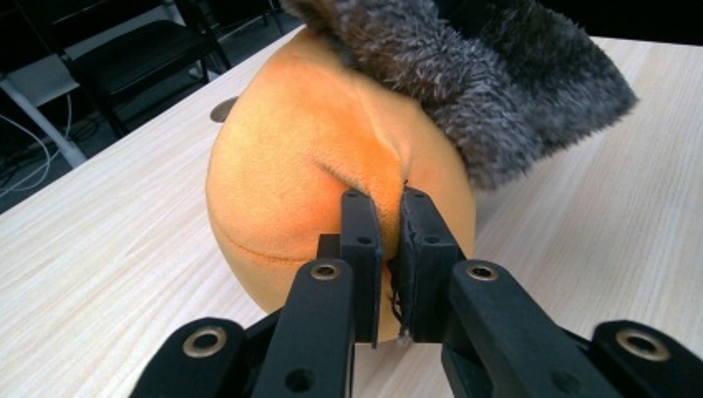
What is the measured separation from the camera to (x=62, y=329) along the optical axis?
0.758 ft

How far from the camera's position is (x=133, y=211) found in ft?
0.984

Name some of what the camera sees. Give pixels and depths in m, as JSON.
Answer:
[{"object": "cloth", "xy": [489, 75], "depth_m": 0.132}, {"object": "orange plush", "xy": [315, 174], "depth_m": 0.106}]

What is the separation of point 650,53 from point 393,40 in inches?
12.97

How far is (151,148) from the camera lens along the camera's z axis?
1.193 feet

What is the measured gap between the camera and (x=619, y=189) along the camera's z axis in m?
0.226

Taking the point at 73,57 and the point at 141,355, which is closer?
the point at 141,355

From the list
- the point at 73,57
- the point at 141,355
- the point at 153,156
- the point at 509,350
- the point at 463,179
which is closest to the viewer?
the point at 509,350

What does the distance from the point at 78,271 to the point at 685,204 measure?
406mm

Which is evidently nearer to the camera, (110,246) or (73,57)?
(110,246)

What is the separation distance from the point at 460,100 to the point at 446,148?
1.8 centimetres

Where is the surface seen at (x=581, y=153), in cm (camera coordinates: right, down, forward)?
(16.4, -3.2, 25.3)

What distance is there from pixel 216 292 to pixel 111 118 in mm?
1233

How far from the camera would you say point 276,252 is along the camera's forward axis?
10.4 cm

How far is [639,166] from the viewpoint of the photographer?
0.773ft

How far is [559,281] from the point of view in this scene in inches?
7.58

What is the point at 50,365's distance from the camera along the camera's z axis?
8.43 inches

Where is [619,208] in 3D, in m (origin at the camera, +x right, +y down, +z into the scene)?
(0.164, 0.006, 0.217)
